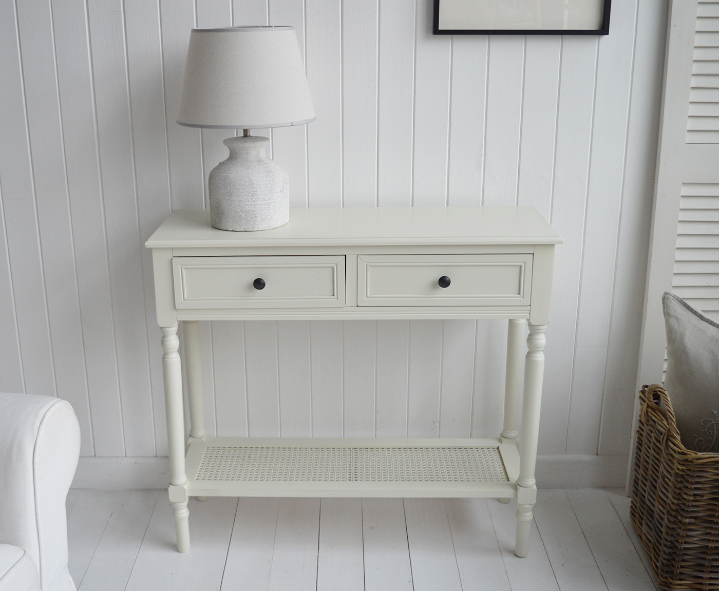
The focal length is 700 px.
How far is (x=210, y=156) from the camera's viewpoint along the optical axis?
1.93m

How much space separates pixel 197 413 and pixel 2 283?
26.7 inches

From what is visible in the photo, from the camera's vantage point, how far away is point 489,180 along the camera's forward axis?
1.96m

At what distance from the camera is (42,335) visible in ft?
6.81

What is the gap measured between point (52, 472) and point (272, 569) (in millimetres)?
740

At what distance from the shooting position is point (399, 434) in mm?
2166

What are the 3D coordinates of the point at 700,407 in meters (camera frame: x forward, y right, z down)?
(1.71, 0.84, 0.27)

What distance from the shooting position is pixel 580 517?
2068 millimetres

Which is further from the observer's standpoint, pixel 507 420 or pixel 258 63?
pixel 507 420

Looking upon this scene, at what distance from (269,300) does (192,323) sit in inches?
15.5

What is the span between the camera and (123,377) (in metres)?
2.12

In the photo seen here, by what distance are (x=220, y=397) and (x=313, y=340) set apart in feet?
1.13

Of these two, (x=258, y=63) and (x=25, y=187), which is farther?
(x=25, y=187)

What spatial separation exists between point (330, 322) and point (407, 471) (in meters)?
0.48

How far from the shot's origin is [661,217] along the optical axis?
195cm

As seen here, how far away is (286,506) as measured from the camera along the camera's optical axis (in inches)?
83.1

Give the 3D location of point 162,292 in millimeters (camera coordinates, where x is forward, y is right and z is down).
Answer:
(1666, -471, -6)

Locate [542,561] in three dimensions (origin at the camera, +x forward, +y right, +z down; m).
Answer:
(1.88, 0.49, 0.72)

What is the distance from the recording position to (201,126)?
1.58m

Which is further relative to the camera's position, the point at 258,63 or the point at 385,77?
the point at 385,77

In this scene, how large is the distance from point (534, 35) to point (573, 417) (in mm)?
1129
